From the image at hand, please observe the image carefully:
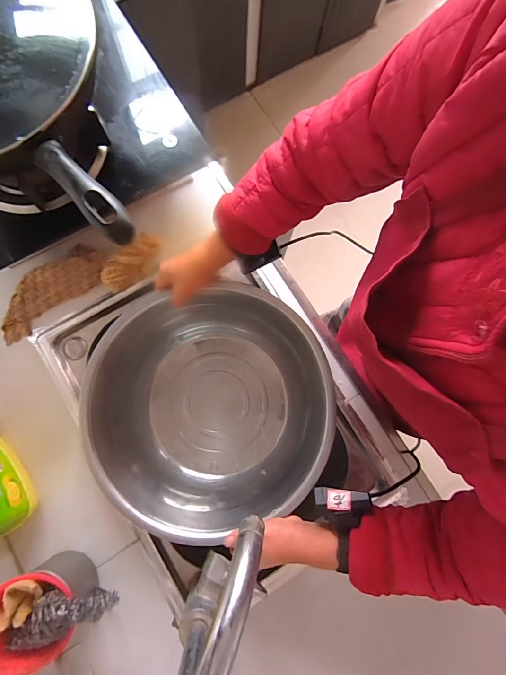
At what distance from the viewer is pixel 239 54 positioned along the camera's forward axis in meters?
1.379

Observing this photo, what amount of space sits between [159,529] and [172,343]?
284 millimetres

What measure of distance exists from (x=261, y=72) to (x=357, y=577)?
1.964 meters

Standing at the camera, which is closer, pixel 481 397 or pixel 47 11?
pixel 481 397

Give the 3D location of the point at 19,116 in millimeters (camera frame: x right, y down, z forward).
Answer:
(-249, -235, 352)

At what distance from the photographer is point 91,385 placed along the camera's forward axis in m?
0.499

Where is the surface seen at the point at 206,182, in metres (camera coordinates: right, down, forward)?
(-0.086, -0.280, 0.611)

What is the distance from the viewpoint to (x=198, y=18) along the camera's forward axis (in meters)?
1.158

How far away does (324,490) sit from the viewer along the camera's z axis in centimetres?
42.9

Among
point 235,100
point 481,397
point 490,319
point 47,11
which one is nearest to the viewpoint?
point 490,319

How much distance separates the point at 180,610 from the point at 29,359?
0.535 m

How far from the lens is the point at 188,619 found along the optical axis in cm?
40.1

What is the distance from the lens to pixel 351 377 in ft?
1.880

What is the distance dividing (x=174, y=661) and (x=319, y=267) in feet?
3.673

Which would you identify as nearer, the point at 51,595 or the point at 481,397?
the point at 481,397

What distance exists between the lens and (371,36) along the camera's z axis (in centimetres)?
161.5

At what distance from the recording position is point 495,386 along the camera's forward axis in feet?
0.686

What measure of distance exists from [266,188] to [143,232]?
1.027 ft

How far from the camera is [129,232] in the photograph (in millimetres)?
315

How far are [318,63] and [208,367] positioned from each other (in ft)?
5.325

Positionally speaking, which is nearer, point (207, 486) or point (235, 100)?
point (207, 486)

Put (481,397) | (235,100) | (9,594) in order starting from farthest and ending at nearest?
(235,100)
(9,594)
(481,397)

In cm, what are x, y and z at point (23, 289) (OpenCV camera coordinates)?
(-38.1, -8.0, 54.8)
